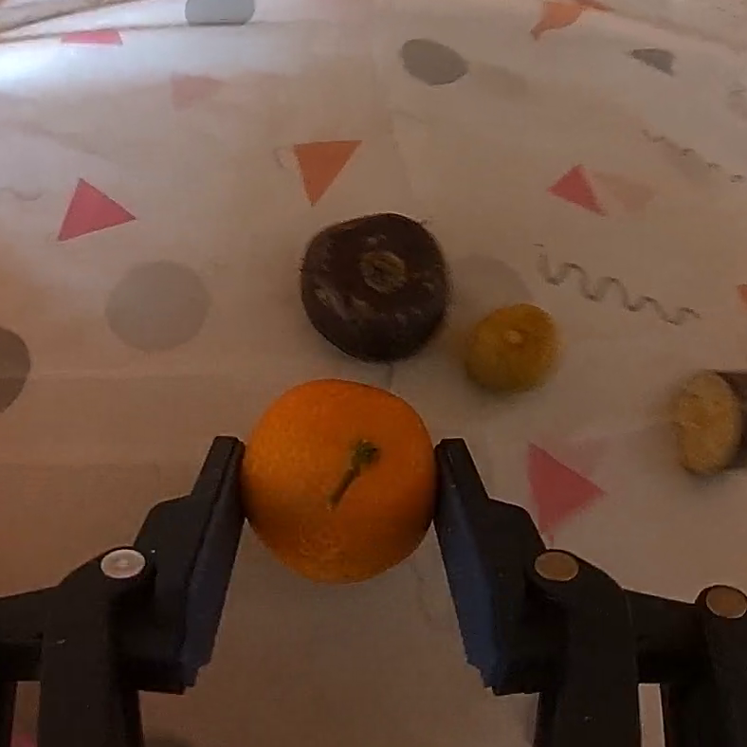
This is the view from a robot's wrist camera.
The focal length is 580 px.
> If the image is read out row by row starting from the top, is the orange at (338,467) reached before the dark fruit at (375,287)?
no
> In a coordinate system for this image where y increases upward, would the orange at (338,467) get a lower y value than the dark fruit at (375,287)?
yes
